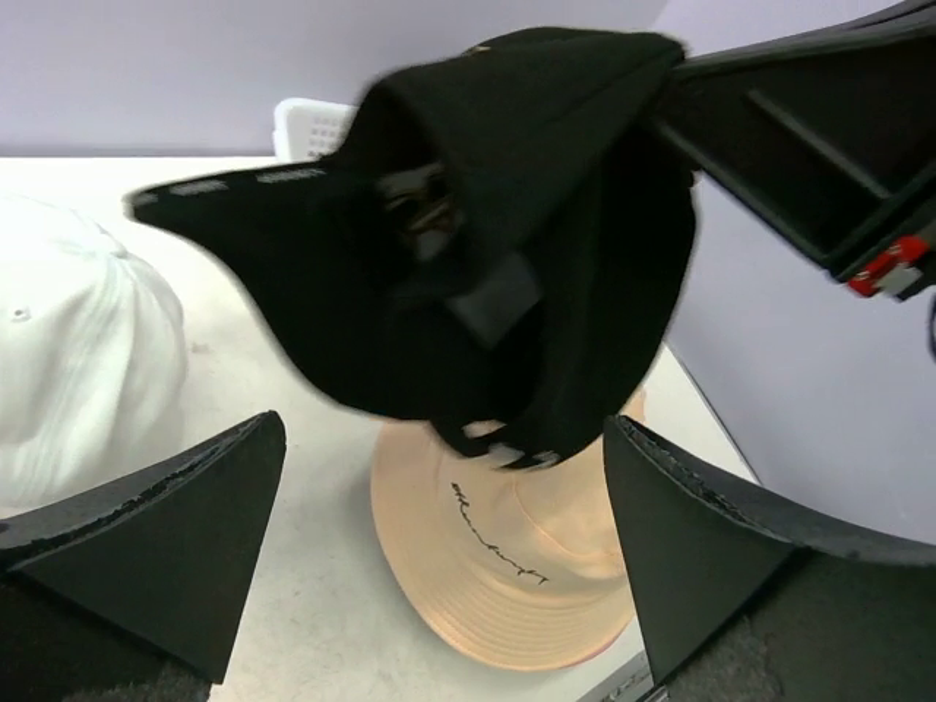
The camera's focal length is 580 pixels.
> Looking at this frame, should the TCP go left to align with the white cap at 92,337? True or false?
true
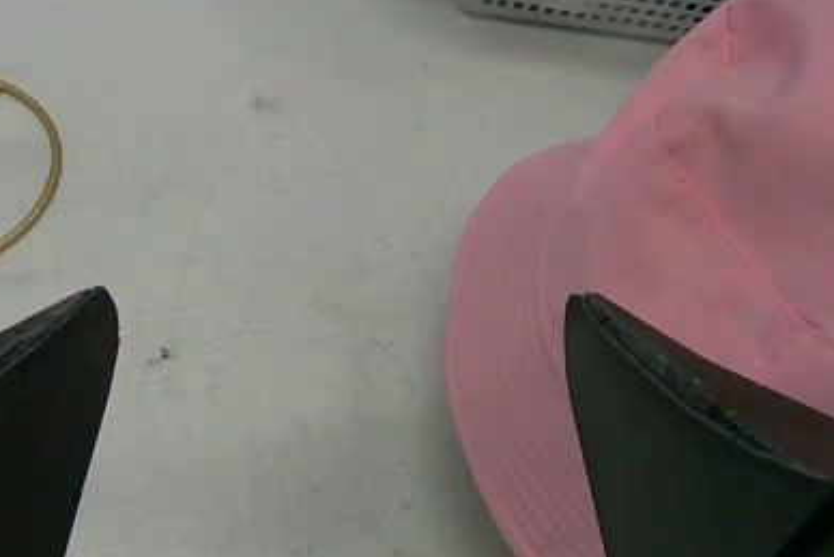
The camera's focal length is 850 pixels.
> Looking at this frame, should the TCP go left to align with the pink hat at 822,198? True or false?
false
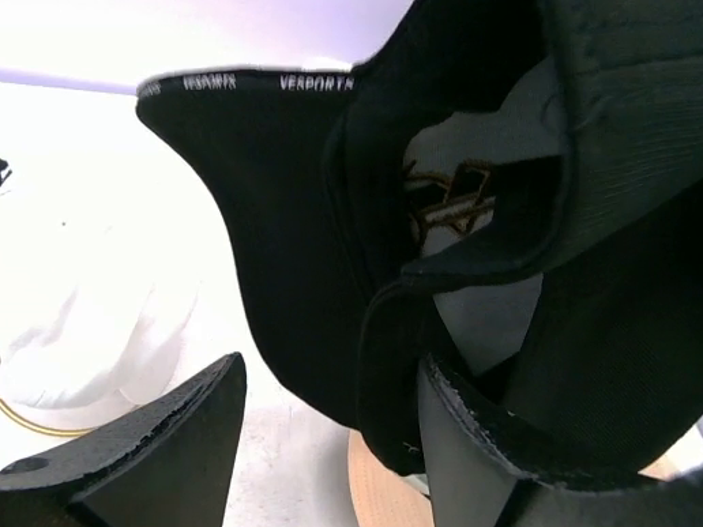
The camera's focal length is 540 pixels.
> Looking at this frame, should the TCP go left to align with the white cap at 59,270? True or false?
true
